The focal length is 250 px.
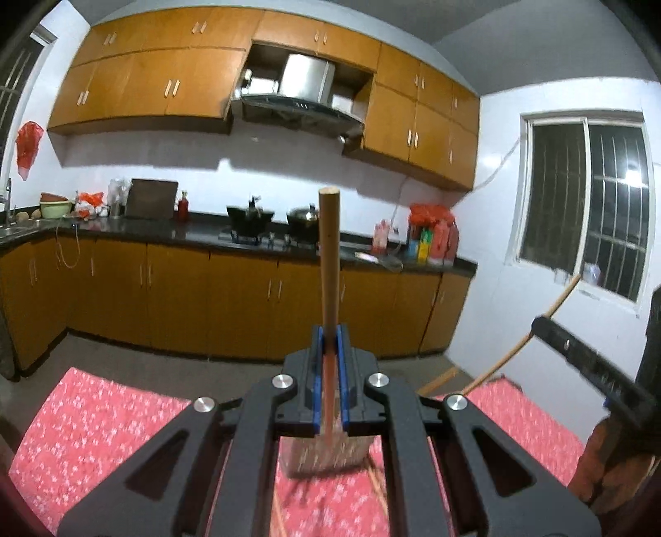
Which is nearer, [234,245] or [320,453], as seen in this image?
[320,453]

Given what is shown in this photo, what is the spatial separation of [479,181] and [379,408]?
2.319 m

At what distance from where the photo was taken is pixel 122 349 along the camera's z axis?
3.812ft

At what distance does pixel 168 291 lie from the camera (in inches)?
47.15

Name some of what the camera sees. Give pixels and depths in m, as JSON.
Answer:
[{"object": "chopstick", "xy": [329, 256], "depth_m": 0.084}]

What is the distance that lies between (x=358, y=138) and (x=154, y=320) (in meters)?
1.758

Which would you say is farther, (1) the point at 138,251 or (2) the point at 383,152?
(2) the point at 383,152

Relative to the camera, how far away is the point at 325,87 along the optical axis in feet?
4.570

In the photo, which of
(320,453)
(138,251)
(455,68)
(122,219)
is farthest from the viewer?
(455,68)

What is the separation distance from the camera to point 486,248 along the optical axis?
1753 mm

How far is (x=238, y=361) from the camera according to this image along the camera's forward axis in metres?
1.482

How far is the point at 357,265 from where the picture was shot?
59.10 inches

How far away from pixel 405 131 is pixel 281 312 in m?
1.494

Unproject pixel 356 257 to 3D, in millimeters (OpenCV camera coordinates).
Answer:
(164, -70, 1533)

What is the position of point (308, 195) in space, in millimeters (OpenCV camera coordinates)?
(-160, -562, 1862)

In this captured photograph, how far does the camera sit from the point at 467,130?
1730 millimetres

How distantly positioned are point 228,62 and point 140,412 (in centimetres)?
177.4

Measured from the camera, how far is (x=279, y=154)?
171.8cm
